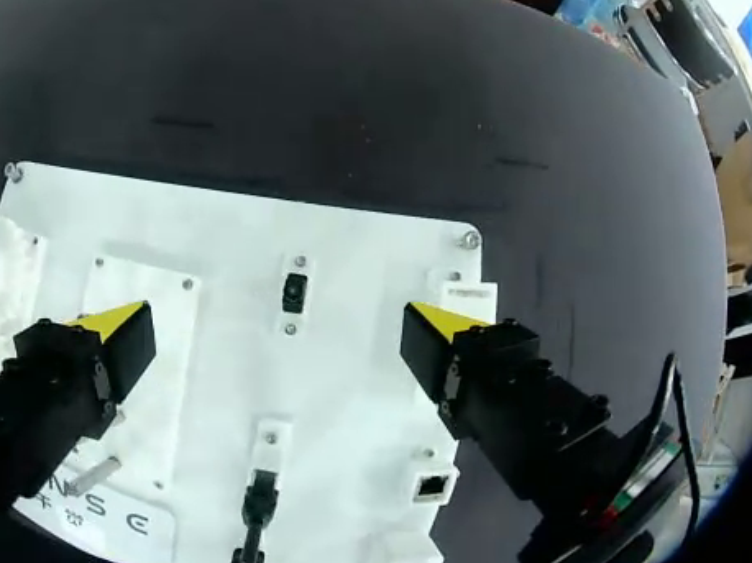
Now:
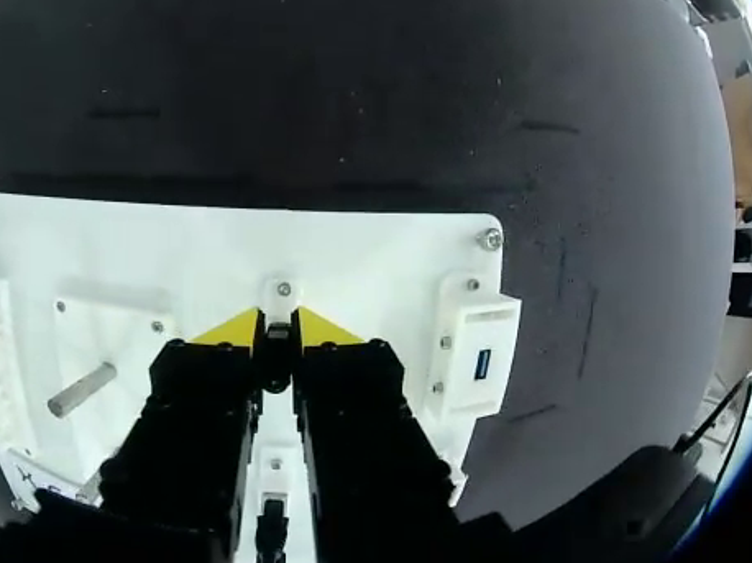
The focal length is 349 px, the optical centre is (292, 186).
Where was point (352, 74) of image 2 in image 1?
[363, 113]
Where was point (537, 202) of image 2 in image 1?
[512, 221]
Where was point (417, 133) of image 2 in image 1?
[411, 160]
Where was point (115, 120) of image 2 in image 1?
[175, 126]
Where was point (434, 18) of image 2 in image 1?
[429, 78]
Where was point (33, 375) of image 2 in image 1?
hidden
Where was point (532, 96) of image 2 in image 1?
[508, 138]
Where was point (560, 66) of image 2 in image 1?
[534, 117]
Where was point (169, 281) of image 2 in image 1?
[203, 250]
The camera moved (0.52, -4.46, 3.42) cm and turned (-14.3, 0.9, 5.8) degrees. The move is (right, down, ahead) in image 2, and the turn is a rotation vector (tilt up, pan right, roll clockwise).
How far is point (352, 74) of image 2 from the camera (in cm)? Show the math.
Match in image 1: (363, 113)
Lens distortion: small
With the camera's turn undone = (363, 113) rotated by (14.3, -0.9, -5.8) degrees = (350, 8)
Shift in y = 8 - 74 = -66 px
Pixels from centre = 8 - 186 = -178 px
Depth = (focal length * move down - pixels from centre * move ahead) / shift = (349 * (-4.46) - (-178) * 3.42) / (-66) = (-1556.54 - (-608.76)) / (-66) = -947.78 / (-66) = 14.4 cm
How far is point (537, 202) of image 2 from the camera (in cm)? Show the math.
Match in image 1: (512, 221)
Lens distortion: too large to triangulate
Depth ≈ 14.1 cm
